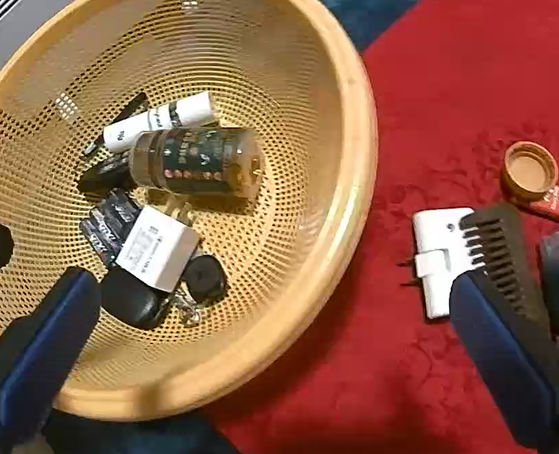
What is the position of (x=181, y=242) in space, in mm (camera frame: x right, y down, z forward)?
(-60, 10, 254)

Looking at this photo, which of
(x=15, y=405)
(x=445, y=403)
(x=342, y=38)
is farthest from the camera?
(x=445, y=403)

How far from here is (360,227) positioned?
0.532 feet

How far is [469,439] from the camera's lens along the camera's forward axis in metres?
0.212

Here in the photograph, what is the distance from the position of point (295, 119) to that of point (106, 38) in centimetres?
15.2

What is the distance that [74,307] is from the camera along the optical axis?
0.094 m

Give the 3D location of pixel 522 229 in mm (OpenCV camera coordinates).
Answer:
(155, 7, 237)

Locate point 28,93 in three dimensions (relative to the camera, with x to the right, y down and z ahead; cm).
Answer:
(-18.5, -9.1, 25.6)

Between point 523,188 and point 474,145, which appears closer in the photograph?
point 523,188

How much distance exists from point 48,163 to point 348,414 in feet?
0.900

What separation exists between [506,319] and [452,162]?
19.3 centimetres

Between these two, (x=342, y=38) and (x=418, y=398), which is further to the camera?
(x=418, y=398)

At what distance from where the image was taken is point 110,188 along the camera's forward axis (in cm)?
29.1

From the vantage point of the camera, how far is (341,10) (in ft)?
1.006

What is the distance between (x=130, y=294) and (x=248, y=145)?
0.127 metres

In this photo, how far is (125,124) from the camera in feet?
0.946

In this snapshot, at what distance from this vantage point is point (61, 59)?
25.9 cm

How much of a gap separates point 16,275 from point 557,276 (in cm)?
34.5

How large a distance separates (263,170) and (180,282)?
93mm

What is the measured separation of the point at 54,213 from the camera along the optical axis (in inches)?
11.31

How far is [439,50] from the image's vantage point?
28.1cm

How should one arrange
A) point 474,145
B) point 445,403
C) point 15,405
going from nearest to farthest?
point 15,405
point 445,403
point 474,145

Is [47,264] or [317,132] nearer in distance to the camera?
[317,132]
